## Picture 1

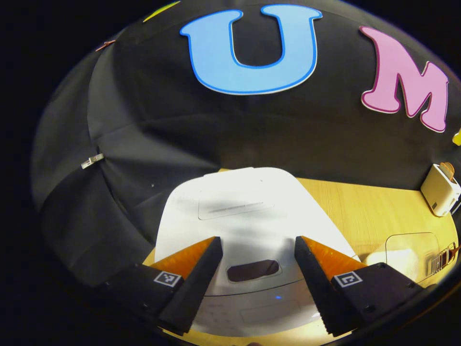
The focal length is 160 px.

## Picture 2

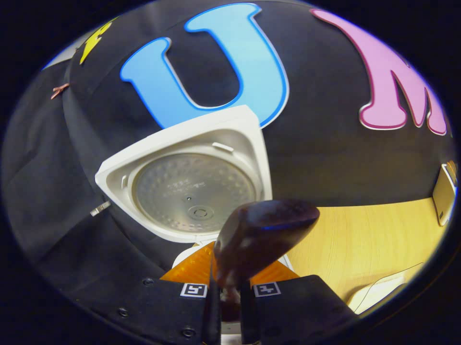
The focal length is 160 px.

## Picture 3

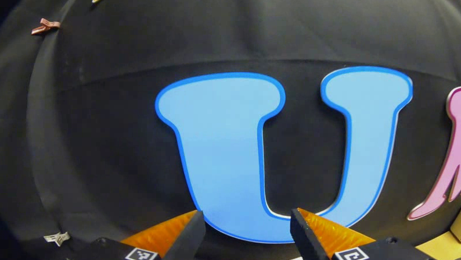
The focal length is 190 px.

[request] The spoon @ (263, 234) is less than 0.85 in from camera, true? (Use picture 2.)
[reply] No.
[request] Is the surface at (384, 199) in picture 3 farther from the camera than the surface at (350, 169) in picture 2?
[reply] No.
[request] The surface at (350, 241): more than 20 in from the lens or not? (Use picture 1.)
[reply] No.
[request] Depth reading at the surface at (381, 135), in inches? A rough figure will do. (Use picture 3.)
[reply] 7 in.
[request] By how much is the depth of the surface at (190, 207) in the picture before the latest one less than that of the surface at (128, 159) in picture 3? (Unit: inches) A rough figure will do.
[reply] 3 in.
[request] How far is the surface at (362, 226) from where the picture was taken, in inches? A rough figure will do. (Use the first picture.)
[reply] 12 in.
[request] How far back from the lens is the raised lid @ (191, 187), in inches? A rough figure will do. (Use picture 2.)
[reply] 7 in.
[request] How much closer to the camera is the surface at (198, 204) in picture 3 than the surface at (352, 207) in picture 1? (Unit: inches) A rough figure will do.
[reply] 4 in.
